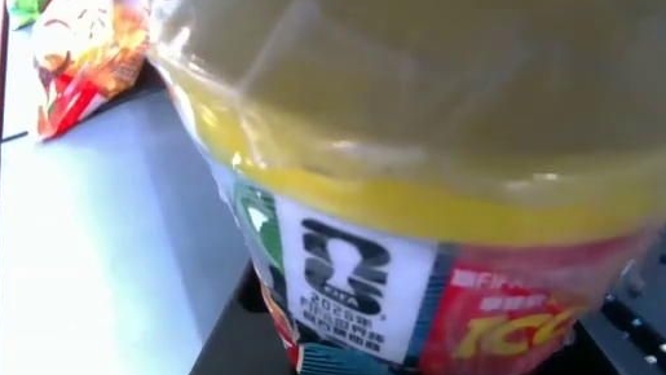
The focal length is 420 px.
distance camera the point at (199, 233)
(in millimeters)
316 mm
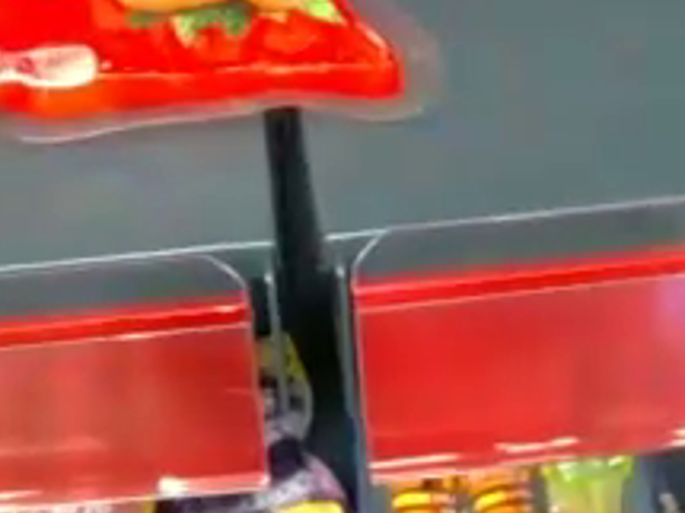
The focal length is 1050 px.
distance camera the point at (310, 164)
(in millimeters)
212 mm
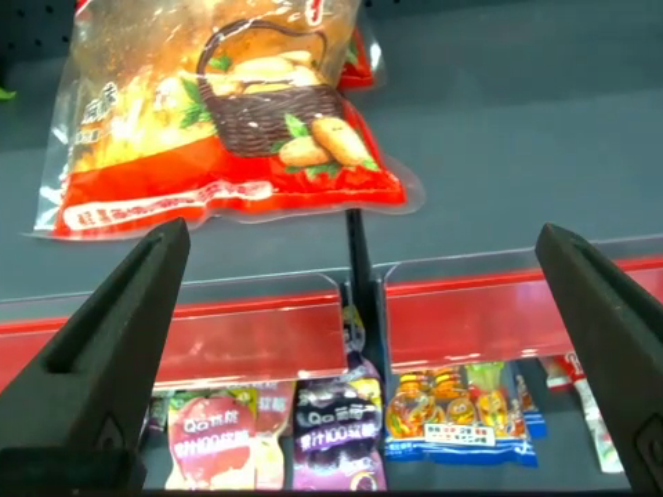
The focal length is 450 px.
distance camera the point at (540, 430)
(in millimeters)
515 mm
